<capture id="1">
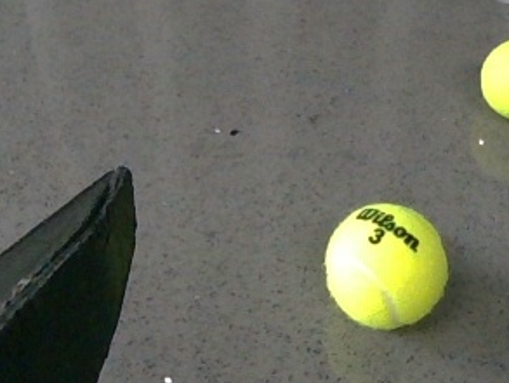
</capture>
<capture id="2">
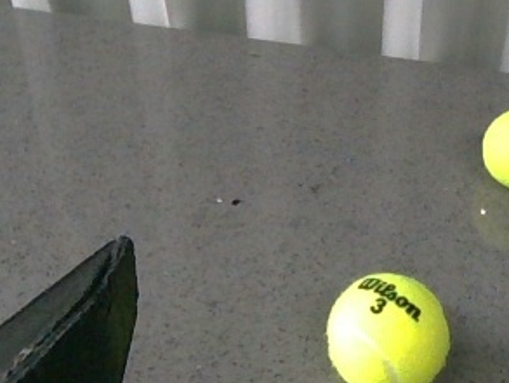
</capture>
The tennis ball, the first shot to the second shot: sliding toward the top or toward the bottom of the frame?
Toward the bottom.
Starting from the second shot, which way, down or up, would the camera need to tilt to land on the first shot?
Down.
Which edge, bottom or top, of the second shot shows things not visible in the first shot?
Top.
